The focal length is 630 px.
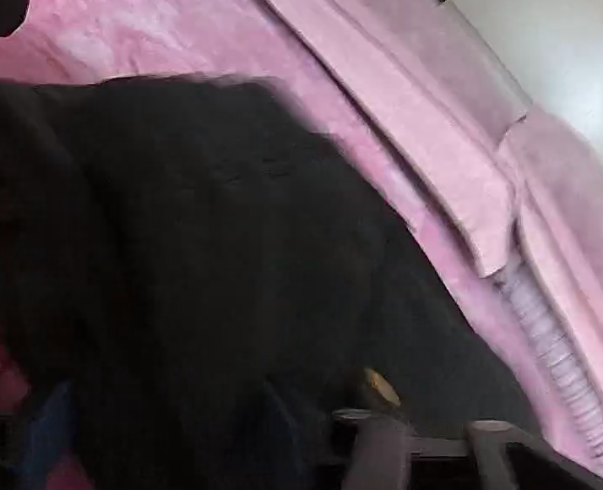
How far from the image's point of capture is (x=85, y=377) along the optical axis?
143 millimetres

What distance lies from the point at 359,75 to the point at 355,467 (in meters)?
0.719

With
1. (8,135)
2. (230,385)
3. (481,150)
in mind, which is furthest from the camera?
(481,150)

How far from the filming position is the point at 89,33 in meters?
0.369

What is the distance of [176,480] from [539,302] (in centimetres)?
76.6

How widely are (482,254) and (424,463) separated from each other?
0.703 metres

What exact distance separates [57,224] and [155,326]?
0.045 meters

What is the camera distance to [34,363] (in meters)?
0.148

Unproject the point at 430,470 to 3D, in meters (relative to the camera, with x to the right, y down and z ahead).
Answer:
(0.021, 0.034, 0.092)

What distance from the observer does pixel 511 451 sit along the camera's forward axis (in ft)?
0.291

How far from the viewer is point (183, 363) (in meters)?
0.144

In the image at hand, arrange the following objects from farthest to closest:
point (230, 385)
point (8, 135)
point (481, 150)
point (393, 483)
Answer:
point (481, 150) → point (8, 135) → point (230, 385) → point (393, 483)

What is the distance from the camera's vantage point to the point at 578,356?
2.676ft

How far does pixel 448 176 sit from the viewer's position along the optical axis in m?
0.761

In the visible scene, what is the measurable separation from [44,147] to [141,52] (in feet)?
0.887

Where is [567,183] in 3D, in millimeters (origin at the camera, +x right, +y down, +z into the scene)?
(376, -82, 832)

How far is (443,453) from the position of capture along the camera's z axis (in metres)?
0.093

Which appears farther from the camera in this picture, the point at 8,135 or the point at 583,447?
the point at 583,447

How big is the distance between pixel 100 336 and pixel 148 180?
0.181 feet

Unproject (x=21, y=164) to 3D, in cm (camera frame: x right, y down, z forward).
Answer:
(-8.1, -2.4, 17.1)

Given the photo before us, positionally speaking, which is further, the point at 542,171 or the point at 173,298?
the point at 542,171

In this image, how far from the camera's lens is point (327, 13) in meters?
0.755
